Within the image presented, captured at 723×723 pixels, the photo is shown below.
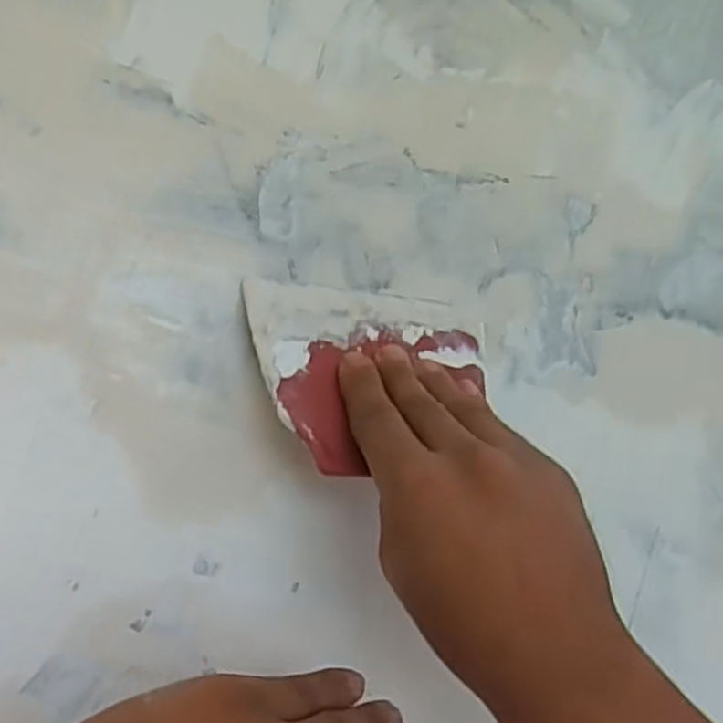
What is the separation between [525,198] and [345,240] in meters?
0.11

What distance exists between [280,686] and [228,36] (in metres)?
0.30

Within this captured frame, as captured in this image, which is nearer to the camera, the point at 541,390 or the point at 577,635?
the point at 577,635

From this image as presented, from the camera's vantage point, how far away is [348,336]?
0.34 m

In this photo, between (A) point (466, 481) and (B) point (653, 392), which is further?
(B) point (653, 392)

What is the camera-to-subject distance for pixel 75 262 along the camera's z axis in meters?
0.32

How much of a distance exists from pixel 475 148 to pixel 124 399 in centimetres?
23.0

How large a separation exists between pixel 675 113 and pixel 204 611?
39.9 cm

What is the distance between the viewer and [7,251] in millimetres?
310

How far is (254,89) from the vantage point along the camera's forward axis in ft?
1.17

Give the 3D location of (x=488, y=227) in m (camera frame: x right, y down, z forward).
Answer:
(0.070, -0.074, 0.394)

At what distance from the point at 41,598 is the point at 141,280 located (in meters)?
0.14

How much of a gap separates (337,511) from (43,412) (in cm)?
14.0

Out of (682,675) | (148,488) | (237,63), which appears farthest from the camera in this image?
(682,675)

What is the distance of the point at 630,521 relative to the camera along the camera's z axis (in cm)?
39.9

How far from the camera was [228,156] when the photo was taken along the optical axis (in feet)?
1.14

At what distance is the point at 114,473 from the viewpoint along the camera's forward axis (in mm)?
311

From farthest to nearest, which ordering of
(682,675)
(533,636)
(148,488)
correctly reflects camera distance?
(682,675) > (148,488) > (533,636)

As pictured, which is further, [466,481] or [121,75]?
[121,75]

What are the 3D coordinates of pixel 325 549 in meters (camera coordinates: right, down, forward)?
(-0.017, 0.089, 0.340)

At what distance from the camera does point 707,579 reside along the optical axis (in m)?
0.41

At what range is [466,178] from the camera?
39.3 centimetres

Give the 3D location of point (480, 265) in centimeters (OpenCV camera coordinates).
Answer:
(6.5, -5.3, 39.0)
